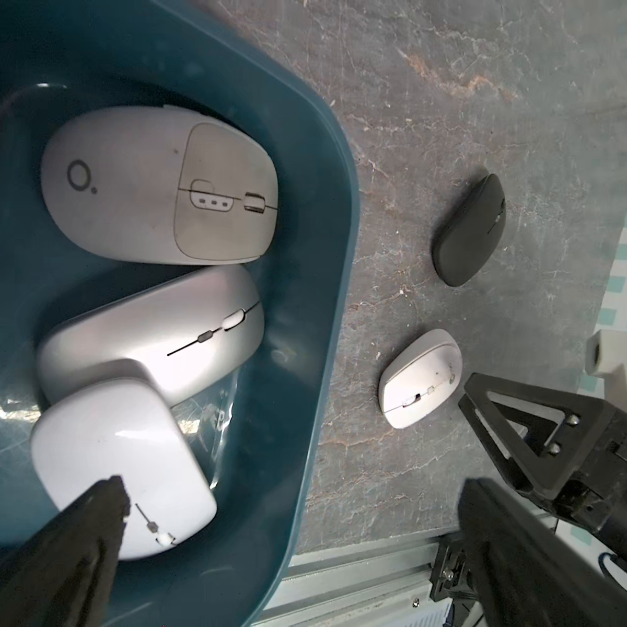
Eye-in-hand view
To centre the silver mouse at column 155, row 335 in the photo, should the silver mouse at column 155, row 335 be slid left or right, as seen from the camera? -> right
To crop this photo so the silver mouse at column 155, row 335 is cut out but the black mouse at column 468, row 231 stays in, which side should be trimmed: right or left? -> left
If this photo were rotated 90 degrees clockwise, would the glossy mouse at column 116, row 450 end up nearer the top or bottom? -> top
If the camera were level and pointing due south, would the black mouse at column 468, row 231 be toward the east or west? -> west
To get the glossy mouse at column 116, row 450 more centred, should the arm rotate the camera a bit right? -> no
